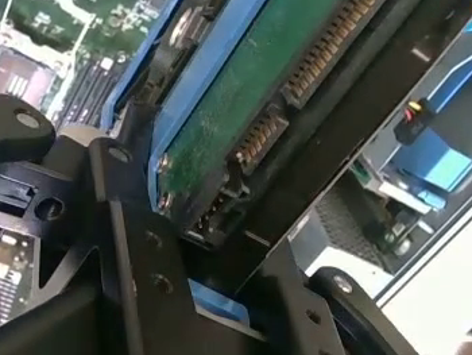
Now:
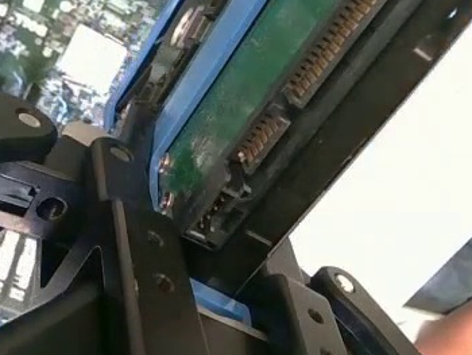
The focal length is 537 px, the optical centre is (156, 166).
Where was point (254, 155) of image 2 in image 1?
moved
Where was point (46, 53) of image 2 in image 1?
hidden
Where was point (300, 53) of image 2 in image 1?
on the gripper
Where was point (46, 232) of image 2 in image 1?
on the gripper
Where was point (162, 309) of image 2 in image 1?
on the gripper
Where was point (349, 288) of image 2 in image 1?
on the gripper
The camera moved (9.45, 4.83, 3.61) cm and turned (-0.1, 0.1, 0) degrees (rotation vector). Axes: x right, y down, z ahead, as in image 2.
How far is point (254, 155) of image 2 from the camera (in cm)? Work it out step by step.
Match in image 1: it moved, so can't triangulate
Depth ≈ 10.1 cm
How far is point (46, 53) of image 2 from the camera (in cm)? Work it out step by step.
Match in image 1: hidden, so can't triangulate
Depth ≈ 45.2 cm
